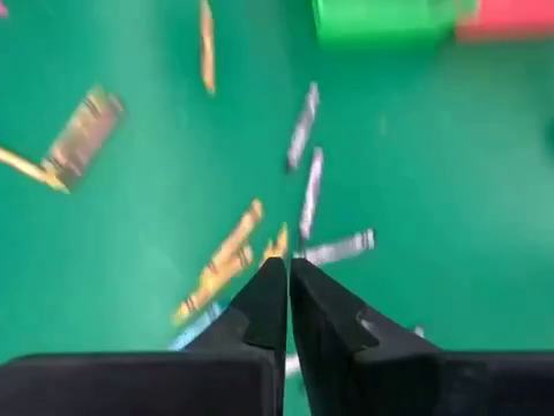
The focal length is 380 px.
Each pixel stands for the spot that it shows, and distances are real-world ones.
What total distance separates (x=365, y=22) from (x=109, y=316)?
14.06 inches

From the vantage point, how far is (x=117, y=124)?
343 mm

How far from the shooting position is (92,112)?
1.117 feet

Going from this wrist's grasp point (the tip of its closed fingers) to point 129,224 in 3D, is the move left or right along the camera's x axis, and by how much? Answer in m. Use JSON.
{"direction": "left", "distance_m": 0.138}

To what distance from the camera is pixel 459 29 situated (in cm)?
41.4

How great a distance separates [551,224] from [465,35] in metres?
0.223

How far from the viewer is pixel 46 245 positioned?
1.055 ft

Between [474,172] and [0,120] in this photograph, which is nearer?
[0,120]

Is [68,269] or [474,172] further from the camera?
[474,172]

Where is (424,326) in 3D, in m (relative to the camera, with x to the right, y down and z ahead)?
(0.142, 0.115, 0.371)

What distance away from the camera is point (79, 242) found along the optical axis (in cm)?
32.7

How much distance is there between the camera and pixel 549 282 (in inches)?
15.86

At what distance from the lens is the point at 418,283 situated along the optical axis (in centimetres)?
37.5

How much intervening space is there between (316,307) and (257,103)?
318mm

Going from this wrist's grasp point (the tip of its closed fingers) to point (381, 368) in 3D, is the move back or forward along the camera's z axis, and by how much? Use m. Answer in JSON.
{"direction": "back", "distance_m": 0.061}

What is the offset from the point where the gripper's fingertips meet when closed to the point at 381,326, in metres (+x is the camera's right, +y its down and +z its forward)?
(0.016, 0.001, -0.043)

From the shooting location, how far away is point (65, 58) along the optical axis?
347 millimetres

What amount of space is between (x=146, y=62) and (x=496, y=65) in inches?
14.72

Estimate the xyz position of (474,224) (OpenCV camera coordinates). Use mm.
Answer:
(202, 17, 395)

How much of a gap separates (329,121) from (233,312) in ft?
1.087

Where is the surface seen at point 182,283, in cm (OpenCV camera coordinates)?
(-8.6, 6.8, 33.3)

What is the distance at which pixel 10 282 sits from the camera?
0.311 meters

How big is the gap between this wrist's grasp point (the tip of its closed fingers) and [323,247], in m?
0.253

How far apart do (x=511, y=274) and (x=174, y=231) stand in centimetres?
34.3
